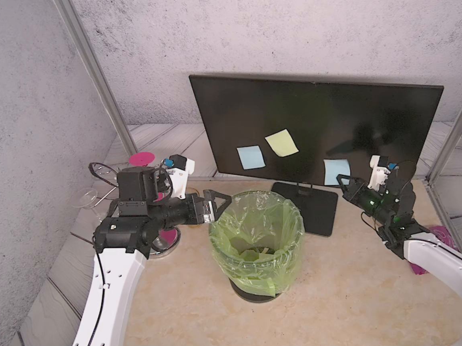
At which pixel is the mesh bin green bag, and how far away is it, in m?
(256, 235), 0.892 m
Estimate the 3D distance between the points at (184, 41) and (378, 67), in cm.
58.6
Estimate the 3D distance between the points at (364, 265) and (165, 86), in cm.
86.8
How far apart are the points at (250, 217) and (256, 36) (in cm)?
51.6
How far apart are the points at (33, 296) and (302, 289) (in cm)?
68.3
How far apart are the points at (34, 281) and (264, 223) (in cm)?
56.4
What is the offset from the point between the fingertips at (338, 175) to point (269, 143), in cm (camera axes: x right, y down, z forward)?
-19.2, -9.8, 4.5
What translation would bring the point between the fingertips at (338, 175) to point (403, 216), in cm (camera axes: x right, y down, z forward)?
11.0, 10.4, -16.6
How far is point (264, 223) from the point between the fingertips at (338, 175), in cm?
25.0
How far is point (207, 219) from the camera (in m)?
0.62
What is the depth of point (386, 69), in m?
0.93
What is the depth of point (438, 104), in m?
0.68
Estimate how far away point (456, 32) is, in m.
0.85
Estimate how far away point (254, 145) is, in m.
0.91
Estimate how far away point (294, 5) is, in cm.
80.7
